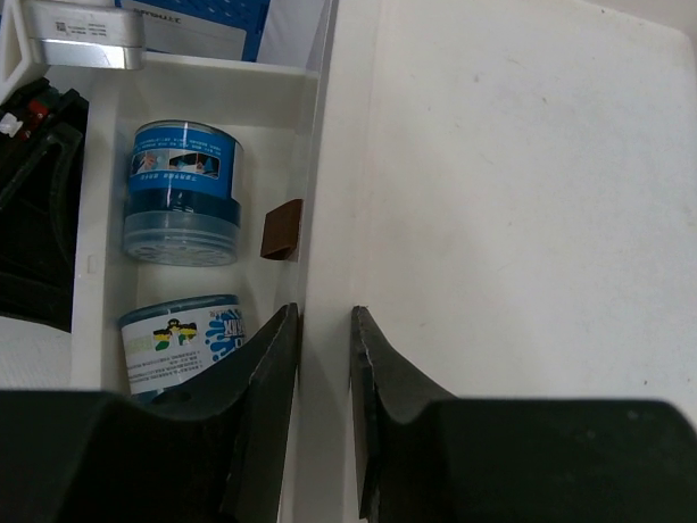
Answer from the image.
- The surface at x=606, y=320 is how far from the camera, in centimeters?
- 18.6 centimeters
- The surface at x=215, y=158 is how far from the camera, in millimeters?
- 255 millimeters
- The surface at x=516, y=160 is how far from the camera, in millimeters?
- 185 millimeters
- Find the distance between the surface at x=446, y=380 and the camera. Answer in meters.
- 0.166 meters
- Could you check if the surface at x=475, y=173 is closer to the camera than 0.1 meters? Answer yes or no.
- No
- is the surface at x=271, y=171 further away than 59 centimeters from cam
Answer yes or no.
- No
